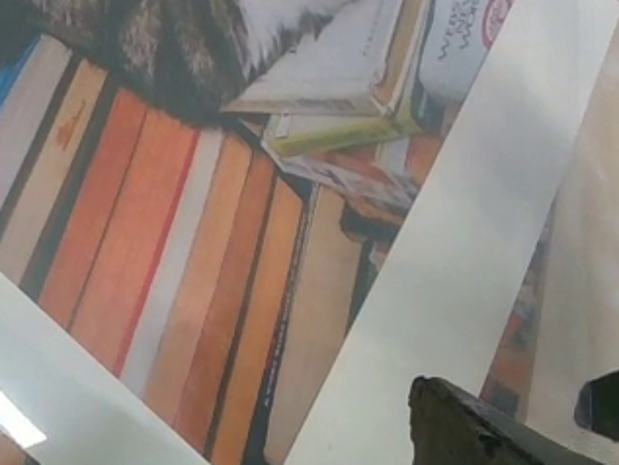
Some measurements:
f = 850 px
the surface at (348,143) camera depth ... 245mm
the surface at (65,460) camera depth ... 162mm
the surface at (616,186) camera depth ... 348mm
the surface at (344,141) camera depth ... 244mm
the surface at (332,53) camera depth ... 250mm
the surface at (315,12) camera depth ... 249mm
